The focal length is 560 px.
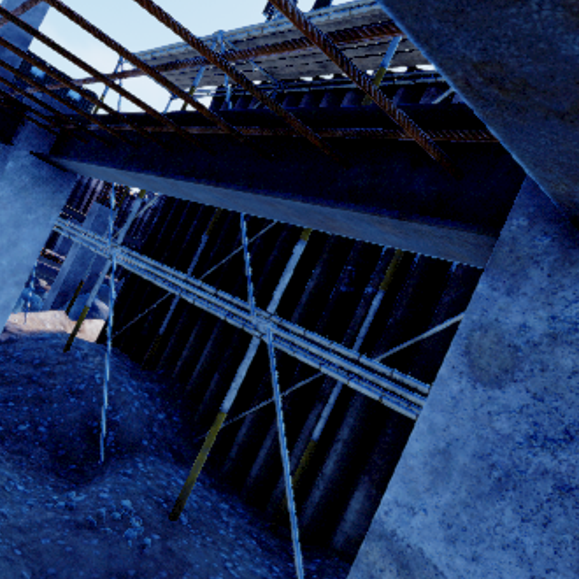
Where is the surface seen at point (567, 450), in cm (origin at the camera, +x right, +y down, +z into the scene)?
(48, 28, 109)

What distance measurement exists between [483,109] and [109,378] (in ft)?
26.8

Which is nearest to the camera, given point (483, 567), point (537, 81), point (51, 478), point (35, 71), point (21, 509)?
point (537, 81)

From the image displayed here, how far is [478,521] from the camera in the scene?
1.14m

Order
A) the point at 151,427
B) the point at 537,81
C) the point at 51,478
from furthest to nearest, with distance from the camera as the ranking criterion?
the point at 151,427 → the point at 51,478 → the point at 537,81

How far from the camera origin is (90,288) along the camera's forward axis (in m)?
26.0

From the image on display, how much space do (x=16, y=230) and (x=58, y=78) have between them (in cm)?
251

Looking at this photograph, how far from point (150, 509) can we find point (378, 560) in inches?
200

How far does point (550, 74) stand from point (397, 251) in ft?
20.8

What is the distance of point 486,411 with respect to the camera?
3.94 feet

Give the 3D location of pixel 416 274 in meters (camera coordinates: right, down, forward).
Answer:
(1.45, -0.20, 6.90)

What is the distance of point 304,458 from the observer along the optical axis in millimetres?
6818

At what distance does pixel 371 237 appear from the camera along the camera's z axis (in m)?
2.07

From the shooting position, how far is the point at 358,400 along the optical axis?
6.80 meters

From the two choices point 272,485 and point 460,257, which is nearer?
point 460,257

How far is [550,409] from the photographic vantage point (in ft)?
3.71

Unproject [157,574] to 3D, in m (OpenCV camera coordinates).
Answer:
(-1.15, 2.42, 4.81)

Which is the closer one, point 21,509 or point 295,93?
point 21,509

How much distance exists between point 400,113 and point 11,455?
254 inches

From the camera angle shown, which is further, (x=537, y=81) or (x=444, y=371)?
(x=444, y=371)

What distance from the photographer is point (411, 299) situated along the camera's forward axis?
6.85 metres

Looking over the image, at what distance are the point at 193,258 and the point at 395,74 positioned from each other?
14.5 ft

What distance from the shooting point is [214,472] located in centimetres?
776
